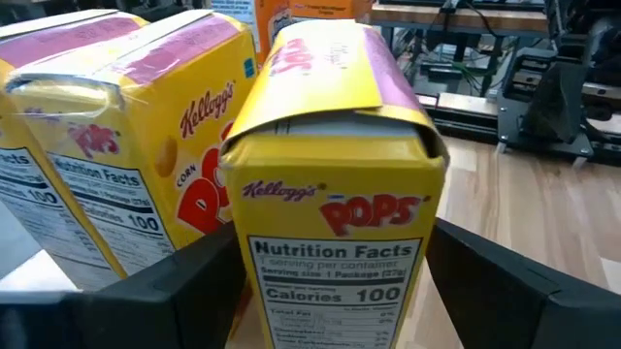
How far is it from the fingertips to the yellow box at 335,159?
Close to 5.5 cm.
